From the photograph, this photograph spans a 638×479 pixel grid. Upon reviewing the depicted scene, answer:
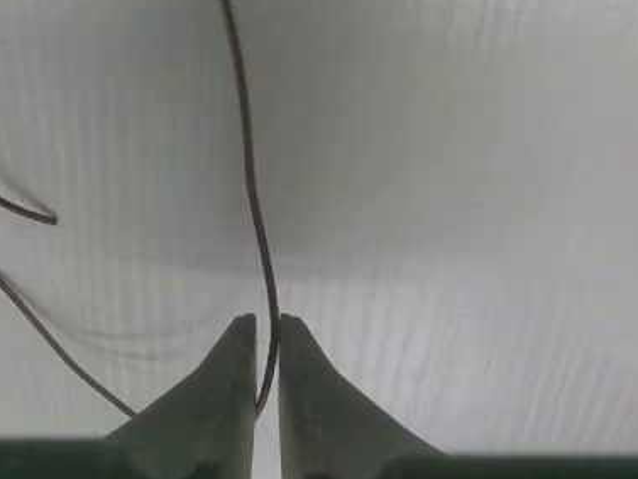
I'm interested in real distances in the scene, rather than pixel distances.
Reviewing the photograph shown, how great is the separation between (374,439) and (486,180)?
0.089 metres

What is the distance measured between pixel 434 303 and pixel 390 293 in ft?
0.039

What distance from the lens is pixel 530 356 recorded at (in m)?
0.180

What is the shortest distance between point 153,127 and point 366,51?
0.050m

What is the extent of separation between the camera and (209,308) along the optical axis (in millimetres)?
172

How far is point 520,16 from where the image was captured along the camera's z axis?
139 mm

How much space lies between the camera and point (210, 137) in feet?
0.493

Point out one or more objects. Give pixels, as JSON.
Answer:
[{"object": "thin brown wire", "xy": [246, 151]}]

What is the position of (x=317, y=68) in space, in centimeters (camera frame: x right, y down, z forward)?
(-0.1, -3.7, 14.3)

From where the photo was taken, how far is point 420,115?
0.148 meters

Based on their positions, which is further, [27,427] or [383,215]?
[27,427]

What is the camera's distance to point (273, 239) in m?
0.162

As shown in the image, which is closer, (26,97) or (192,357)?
(26,97)

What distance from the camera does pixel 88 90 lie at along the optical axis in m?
0.145

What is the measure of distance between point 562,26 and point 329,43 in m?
0.048

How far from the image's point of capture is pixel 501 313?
0.173 m

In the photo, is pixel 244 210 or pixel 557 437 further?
pixel 557 437

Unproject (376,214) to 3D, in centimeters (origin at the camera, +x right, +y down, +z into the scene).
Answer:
(1.4, -0.6, 16.0)
